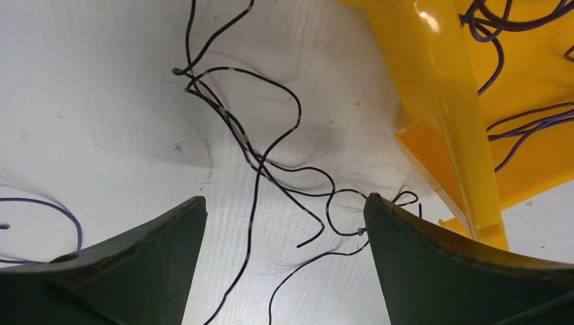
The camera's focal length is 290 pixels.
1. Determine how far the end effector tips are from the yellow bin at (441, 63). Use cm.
I estimate 9.8cm.
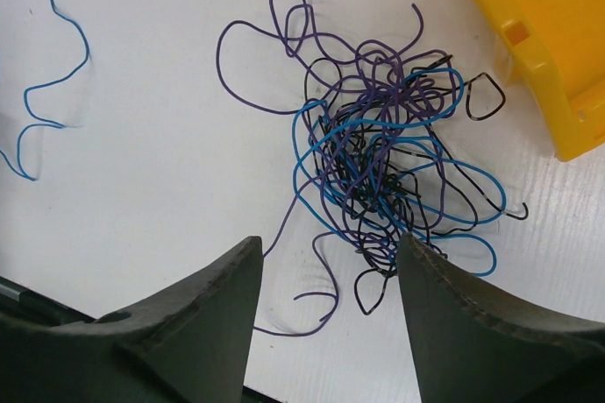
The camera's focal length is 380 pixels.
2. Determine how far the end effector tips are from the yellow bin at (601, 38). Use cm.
I estimate 18.0cm.
